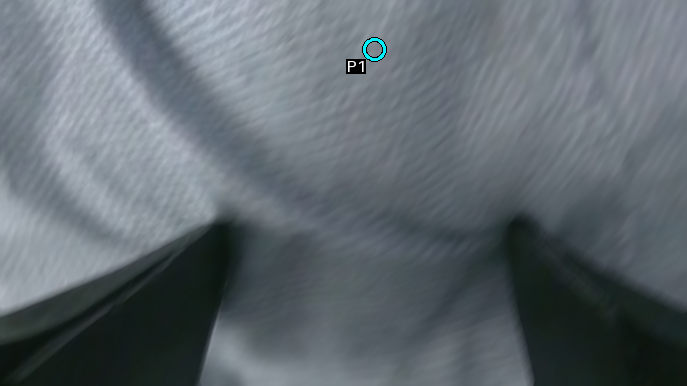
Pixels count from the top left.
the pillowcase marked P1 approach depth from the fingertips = 17 millimetres
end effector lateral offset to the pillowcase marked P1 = 3 millimetres right
